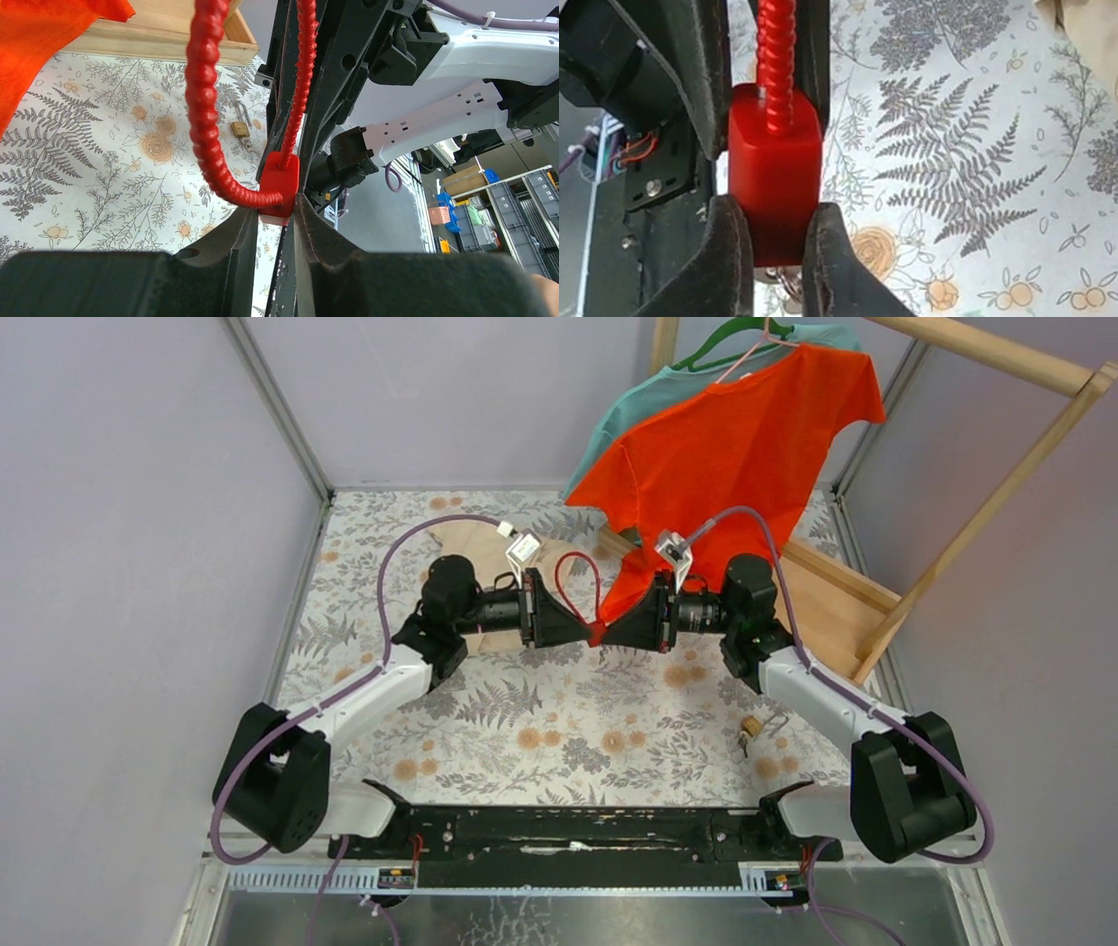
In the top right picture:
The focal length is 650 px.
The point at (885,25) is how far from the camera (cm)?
51.6 centimetres

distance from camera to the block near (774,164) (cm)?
13.3 centimetres

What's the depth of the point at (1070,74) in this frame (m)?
0.414 metres

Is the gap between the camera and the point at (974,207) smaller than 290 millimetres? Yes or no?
No

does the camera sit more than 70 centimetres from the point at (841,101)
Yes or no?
No

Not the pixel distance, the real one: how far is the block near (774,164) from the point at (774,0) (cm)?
3.4 centimetres

